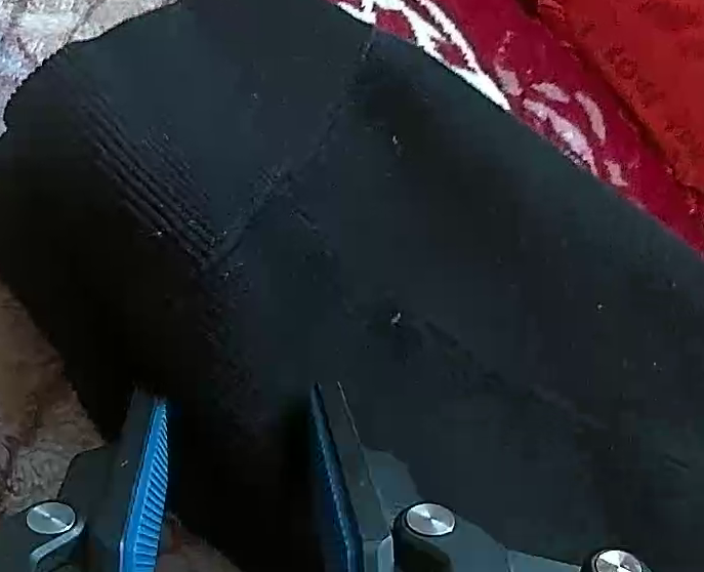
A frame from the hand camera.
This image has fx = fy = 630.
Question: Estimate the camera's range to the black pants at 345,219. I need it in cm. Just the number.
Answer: 14

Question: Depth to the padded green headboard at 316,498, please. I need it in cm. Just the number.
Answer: not in the image

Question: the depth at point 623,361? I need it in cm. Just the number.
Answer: 16

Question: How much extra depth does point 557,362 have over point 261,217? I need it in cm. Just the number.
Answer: 3

